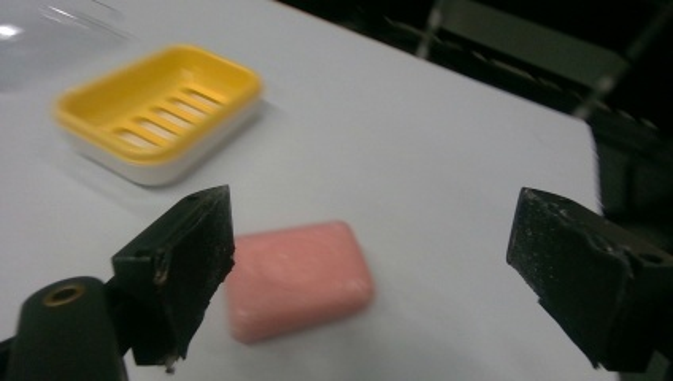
Q: If I'm setting the yellow soap dish @ [146, 119] down, will it need less room than the pink soap bar?
A: No.
Q: Is it false that the yellow soap dish @ [146, 119] is smaller than the pink soap bar in real life?
A: Yes.
